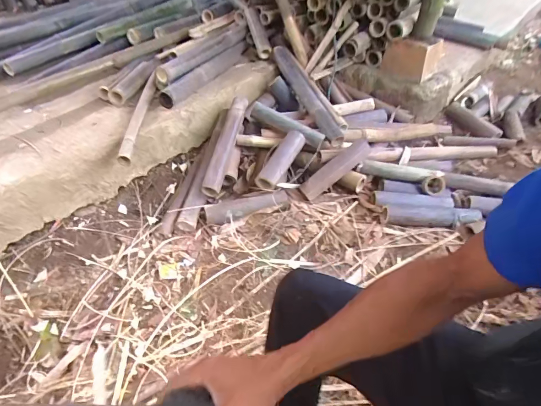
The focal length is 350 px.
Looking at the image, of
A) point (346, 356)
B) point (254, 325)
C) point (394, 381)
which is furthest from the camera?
point (254, 325)

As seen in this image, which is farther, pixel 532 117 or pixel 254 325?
pixel 532 117

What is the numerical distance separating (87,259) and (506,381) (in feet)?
3.789

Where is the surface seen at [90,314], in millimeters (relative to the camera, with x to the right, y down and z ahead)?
(-538, 332, 1033)

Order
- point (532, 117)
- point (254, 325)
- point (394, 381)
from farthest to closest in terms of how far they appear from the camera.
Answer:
point (532, 117), point (254, 325), point (394, 381)

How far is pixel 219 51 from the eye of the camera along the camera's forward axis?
170.8 centimetres

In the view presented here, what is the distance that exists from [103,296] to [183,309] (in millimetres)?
267

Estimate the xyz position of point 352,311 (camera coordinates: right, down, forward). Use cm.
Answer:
(9.7, 12.9, 41.1)

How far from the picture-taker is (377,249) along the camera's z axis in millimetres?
1217

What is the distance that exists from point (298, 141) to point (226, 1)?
1.146 metres

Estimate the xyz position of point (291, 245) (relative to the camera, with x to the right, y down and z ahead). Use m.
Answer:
(0.076, 0.153, 1.246)

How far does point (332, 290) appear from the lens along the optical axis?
557 mm

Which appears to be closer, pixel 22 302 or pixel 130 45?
pixel 22 302

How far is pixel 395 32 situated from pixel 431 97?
37.4 cm

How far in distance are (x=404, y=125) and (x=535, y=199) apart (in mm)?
1479

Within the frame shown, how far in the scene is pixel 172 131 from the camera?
4.622ft

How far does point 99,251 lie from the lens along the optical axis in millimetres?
1171

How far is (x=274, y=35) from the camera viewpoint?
74.41 inches

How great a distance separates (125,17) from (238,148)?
0.999 meters

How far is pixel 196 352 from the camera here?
94.6cm

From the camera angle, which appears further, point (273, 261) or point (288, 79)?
point (288, 79)

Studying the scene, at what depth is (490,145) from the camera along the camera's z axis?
5.563ft

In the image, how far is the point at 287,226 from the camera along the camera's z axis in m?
1.302
